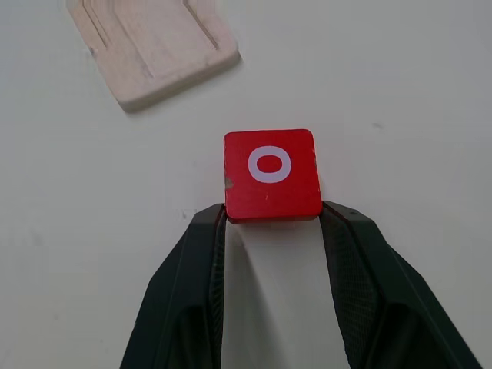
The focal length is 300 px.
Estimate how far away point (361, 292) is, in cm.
6.6
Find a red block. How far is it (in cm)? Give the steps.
Pixel: (272, 182)
Opposite edges: (225, 178), (317, 173)
Apparent size = sqrt((317 - 225)^2 + (178 - 173)^2) = 92 px
Actual size ≈ 2.9 cm
Depth = focal length * actual size / apparent size = 300 * 2.9 / 92 = 9.5 cm
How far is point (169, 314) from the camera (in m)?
0.058
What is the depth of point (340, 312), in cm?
8.0
